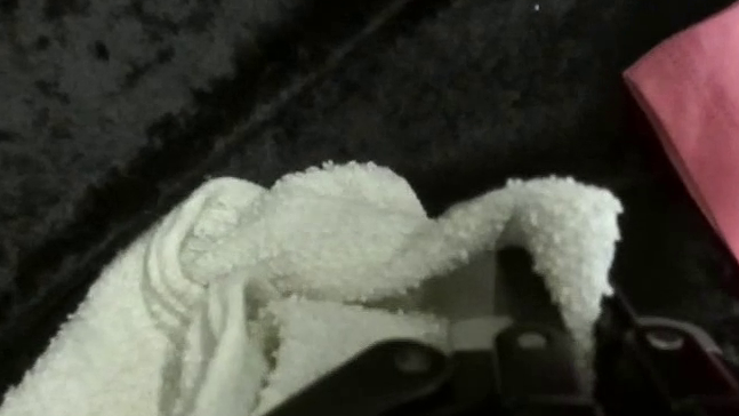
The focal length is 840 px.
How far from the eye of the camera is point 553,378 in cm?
11.5

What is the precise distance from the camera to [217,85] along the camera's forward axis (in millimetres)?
213

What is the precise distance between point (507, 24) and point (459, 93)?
0.077ft

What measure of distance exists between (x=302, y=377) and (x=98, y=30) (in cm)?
10.5

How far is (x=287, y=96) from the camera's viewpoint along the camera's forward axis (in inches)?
7.82

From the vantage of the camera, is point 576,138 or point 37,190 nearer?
point 37,190

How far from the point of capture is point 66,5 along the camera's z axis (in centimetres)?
20.2

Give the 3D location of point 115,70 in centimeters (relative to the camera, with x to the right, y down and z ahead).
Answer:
(-6.2, -3.4, 20.7)

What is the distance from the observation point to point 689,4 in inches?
9.55

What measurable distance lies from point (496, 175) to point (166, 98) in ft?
0.30

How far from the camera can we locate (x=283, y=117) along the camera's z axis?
0.719ft

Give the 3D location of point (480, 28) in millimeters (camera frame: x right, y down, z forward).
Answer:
(30, -50, 228)

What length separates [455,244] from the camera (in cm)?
16.1

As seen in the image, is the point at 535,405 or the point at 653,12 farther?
the point at 653,12

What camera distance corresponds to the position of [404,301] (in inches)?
6.44

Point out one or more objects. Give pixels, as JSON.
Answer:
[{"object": "white cloth", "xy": [86, 381]}]

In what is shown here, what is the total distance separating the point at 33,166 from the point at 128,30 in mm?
40

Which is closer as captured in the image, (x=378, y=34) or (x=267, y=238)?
(x=267, y=238)
